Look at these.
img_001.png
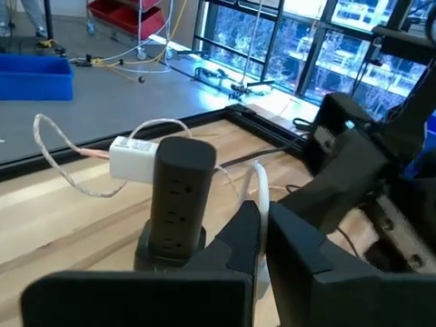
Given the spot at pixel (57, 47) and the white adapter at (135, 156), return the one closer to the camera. white adapter at (135, 156)
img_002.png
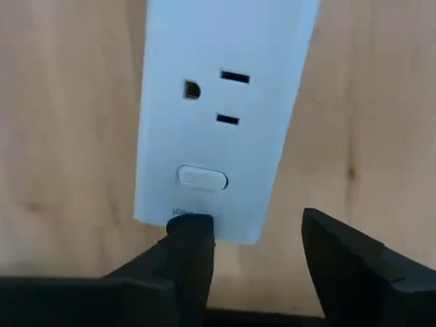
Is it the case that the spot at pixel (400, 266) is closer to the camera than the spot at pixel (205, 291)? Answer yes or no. Yes.
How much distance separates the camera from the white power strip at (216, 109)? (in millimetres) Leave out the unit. 81
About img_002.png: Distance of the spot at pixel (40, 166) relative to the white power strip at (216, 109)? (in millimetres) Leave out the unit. 115
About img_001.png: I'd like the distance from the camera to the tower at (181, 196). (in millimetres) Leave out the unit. 298
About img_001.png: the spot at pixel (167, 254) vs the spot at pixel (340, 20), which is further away spot at pixel (340, 20)
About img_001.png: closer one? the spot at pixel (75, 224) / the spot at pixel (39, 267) spot at pixel (39, 267)
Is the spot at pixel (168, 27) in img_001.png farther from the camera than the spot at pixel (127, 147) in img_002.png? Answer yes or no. Yes.
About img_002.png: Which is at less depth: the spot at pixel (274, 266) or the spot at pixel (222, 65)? spot at pixel (222, 65)
